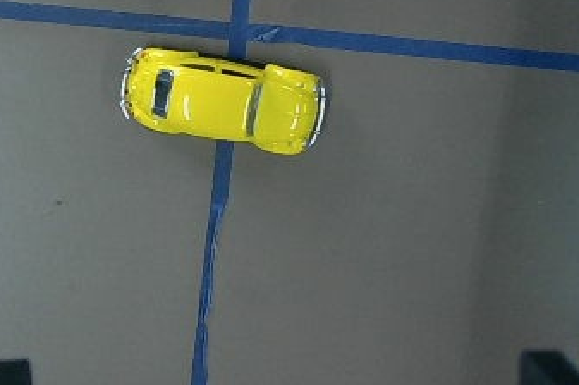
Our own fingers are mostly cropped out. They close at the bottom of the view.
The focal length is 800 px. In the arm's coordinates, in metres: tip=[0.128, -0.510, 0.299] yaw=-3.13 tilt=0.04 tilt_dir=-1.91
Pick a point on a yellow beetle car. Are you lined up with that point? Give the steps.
Yellow beetle car: pixel (176, 91)
Going straight down, the gripper lands at: (226, 146)
Offset right in the image: about -0.028 m
Offset up in the image: about 0.036 m
Image right, in the arm's axes = (cos(yaw), sin(yaw)) = (cos(-3.13), sin(-3.13)) = (-1.000, -0.012)
Image up, in the arm's axes = (-sin(yaw), cos(yaw)) = (0.012, -1.000)
Move = offset right * image right + offset up * image up = -0.028 * (-1.000, -0.012) + 0.036 * (0.012, -1.000) = (0.028, -0.036) m
Target = tip + move = (0.128, -0.510) + (0.028, -0.036) = (0.156, -0.546) m
Distance to move = sqrt(0.028^2 + (-0.036)^2) = 0.046 m
Lined up (within 0.02 m)? 0.046 >= 0.02, so no
